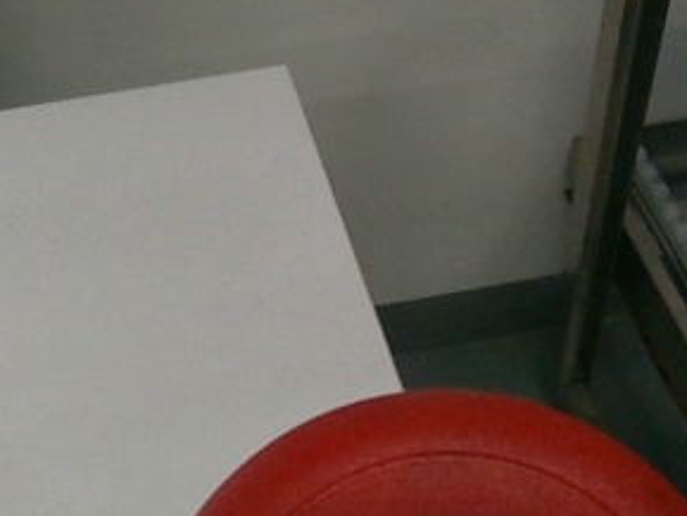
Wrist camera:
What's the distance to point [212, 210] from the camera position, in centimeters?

about 61.3 cm

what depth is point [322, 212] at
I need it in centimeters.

about 60.2 cm

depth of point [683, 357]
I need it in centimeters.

about 109.8 cm

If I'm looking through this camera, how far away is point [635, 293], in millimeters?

about 1190 mm

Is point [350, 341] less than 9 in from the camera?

no

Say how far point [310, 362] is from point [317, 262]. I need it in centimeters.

about 8.1 cm

